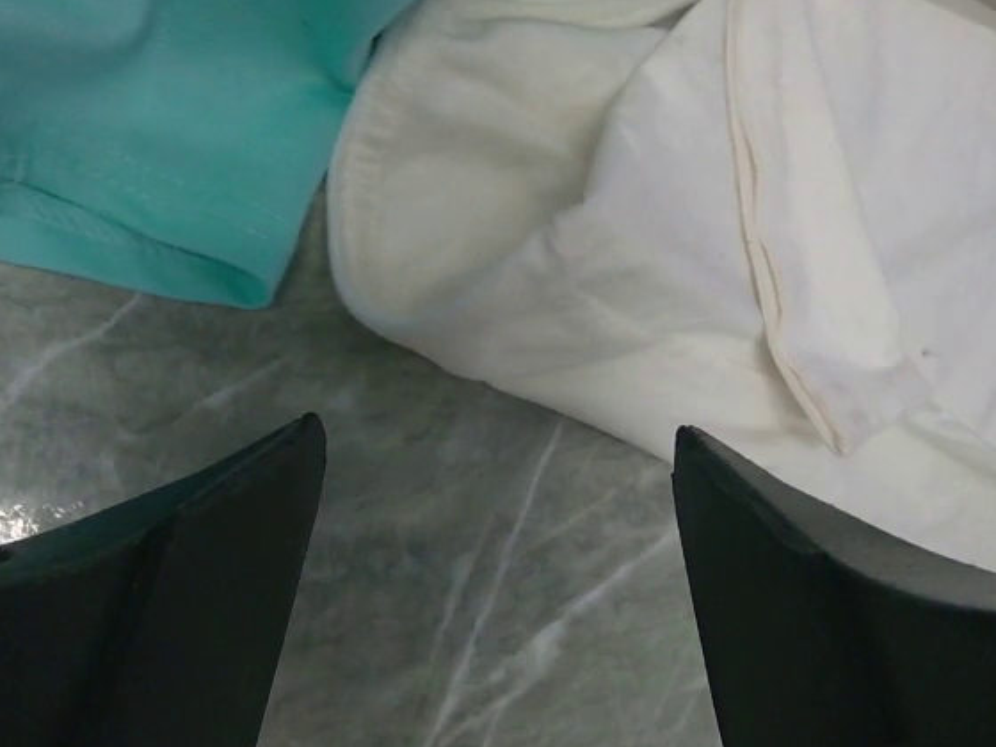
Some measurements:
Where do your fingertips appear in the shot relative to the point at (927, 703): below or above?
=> The fingertips appear above the point at (927, 703) in the shot.
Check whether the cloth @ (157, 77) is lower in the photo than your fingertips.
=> No.
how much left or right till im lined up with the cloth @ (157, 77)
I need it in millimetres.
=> The left-right offset of the cloth @ (157, 77) with respect to the end effector is 77 mm left.
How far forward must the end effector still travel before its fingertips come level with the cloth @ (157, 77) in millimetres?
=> The approach-axis offset between the TCP and the cloth @ (157, 77) is 64 mm.
